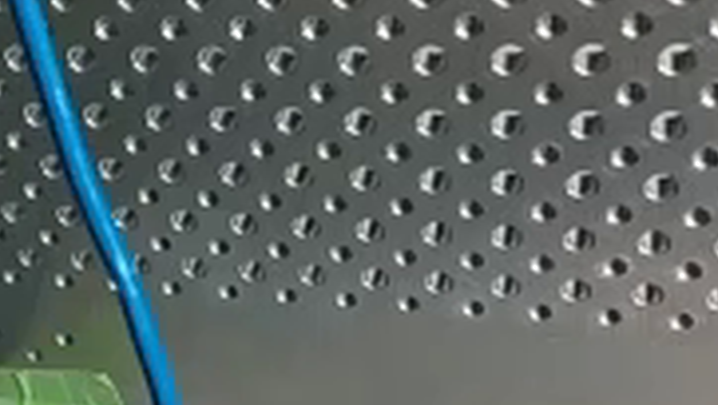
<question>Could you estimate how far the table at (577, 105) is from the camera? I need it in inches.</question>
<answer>12.8</answer>
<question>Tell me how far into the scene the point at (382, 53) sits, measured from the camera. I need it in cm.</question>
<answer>32.5</answer>
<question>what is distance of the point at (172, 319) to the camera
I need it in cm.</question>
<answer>40.6</answer>
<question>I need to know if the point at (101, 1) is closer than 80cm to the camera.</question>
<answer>yes</answer>
